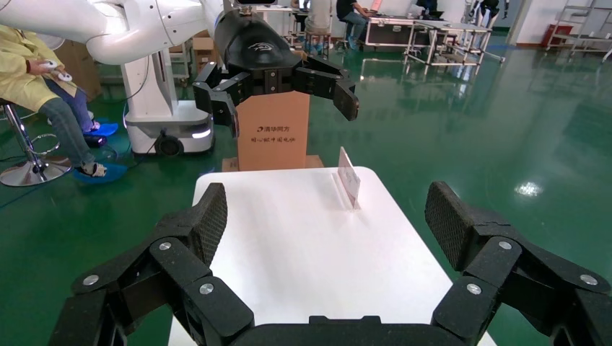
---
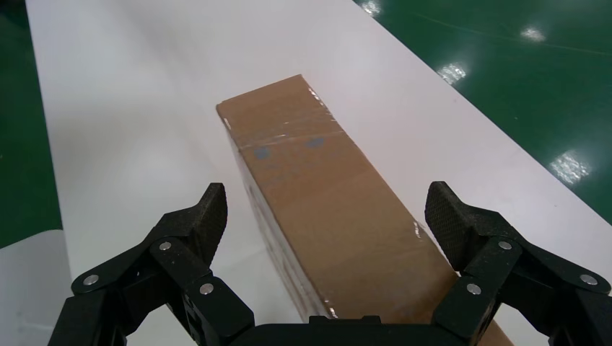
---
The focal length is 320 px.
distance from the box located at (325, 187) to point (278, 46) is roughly 1.5 feet
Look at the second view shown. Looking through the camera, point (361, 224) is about 0.4 feet away.
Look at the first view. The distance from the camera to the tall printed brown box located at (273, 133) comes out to 5.4 feet.
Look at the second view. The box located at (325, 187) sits 0.5 feet from the camera.
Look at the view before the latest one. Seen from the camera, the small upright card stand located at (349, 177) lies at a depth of 2.9 feet.
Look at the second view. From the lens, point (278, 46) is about 1.8 feet away.
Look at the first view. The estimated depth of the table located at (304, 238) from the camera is 2.5 feet.
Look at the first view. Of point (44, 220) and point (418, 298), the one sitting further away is point (44, 220).
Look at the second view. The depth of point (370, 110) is 1.5 feet.
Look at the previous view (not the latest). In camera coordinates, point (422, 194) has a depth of 6.4 feet.
